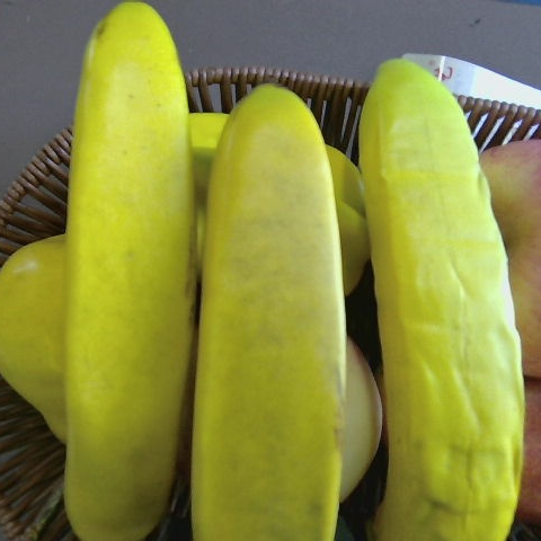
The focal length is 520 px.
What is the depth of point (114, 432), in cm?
14.1
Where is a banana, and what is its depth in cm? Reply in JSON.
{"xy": [272, 335], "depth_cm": 11.6}
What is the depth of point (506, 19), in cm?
24.8
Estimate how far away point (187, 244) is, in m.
0.147
